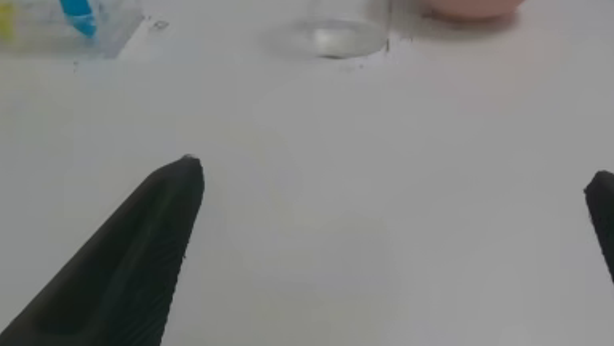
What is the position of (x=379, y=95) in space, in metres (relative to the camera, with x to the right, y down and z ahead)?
(0.058, -0.060, 0.409)

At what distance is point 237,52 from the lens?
0.469 meters

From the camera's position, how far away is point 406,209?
310mm

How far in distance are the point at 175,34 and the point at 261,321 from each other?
332 millimetres

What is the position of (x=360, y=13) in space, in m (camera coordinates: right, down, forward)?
(0.049, -0.141, 0.468)

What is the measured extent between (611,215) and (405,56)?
36.9 centimetres

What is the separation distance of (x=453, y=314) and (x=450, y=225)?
0.207 feet

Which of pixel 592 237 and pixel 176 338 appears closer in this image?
pixel 176 338

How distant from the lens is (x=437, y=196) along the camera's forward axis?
0.318m

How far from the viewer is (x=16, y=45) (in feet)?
1.591

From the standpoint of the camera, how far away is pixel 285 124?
383mm

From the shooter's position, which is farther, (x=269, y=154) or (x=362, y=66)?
(x=362, y=66)

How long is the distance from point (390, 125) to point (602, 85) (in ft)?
0.625

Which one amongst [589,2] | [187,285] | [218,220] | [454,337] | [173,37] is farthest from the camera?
[589,2]

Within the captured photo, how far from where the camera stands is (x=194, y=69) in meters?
0.448

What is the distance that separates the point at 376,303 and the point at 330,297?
0.024 m

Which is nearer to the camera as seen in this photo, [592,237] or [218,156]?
[592,237]

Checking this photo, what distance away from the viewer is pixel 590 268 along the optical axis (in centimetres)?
26.9

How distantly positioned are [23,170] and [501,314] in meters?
0.307

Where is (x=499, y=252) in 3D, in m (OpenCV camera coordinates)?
(0.108, 0.044, 0.281)

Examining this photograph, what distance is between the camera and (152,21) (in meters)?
0.523

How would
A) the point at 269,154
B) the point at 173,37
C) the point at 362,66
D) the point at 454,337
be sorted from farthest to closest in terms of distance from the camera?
1. the point at 173,37
2. the point at 362,66
3. the point at 269,154
4. the point at 454,337

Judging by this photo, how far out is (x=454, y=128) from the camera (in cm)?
37.2
